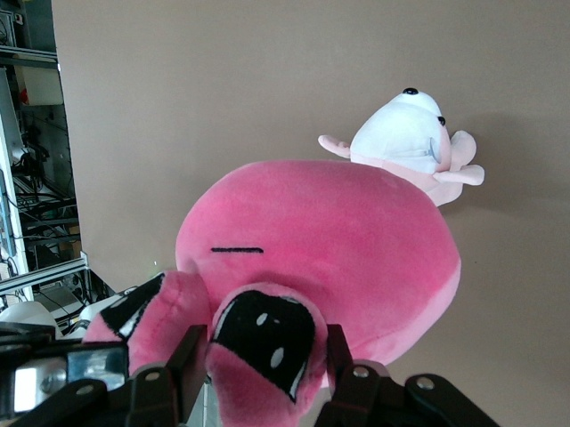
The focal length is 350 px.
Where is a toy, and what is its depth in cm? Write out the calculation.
Position in the image: (291, 248)
Endpoints: (212, 380), (392, 174)
Size in pixels = sqrt((392 - 212)**2 + (380 - 174)**2) = 274 px
Actual size ~ 11.7 cm
Depth = focal length * actual size / size in pixels = 350 * 11.7 / 274 = 14.9 cm
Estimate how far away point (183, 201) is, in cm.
87.9
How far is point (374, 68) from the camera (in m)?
0.50
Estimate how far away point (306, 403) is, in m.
0.13
